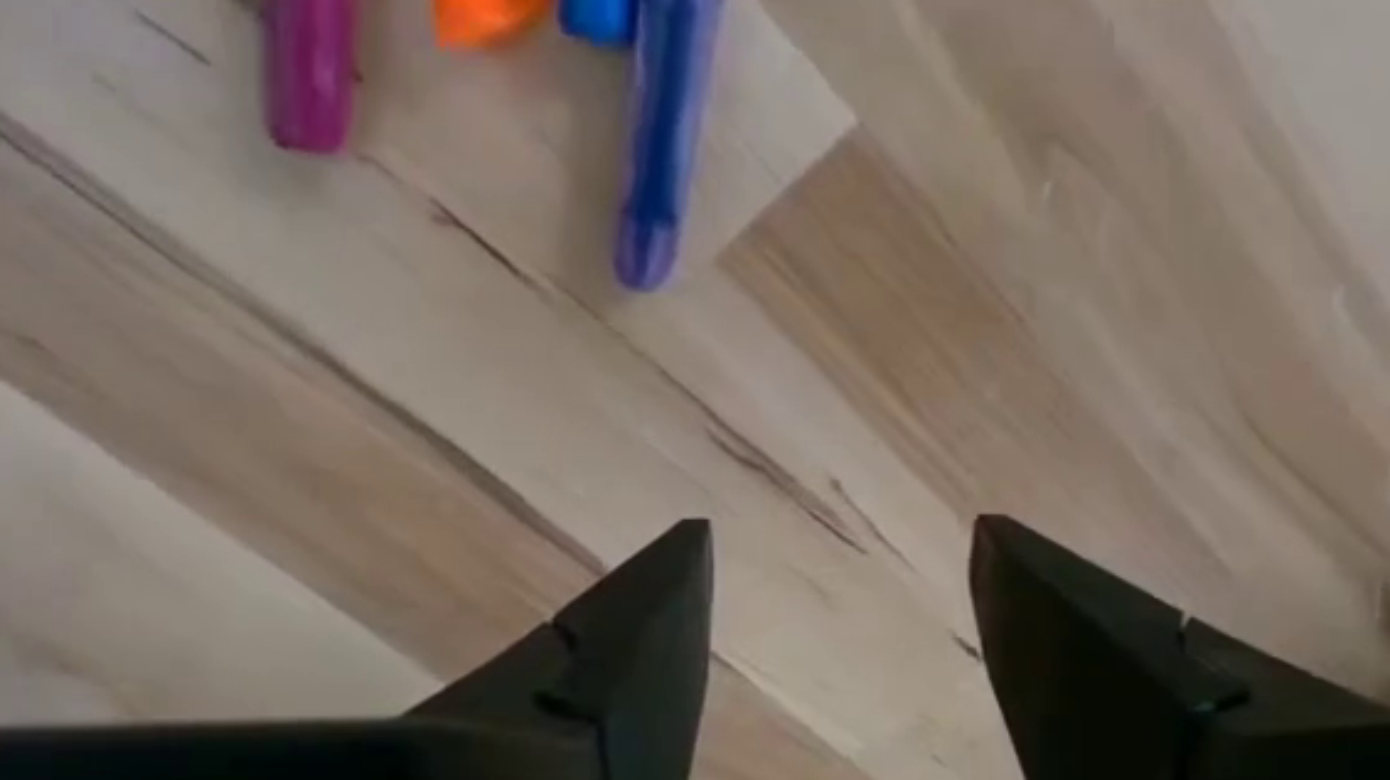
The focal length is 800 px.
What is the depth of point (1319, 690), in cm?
6.2
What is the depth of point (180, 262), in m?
0.131
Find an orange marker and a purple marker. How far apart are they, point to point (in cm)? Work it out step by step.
Orange marker: pixel (483, 18), depth ≈ 11.2 cm
Purple marker: pixel (313, 79), depth ≈ 11.2 cm
Offset in the image plane ≈ 2.6 cm
Depth offset = 11.2 - 11.2 = 0.0 cm
Total distance = √(offset in the image plane² + depth offset²) = √(2.6² + 0.0²) = 2.6 cm
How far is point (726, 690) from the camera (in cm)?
17.3
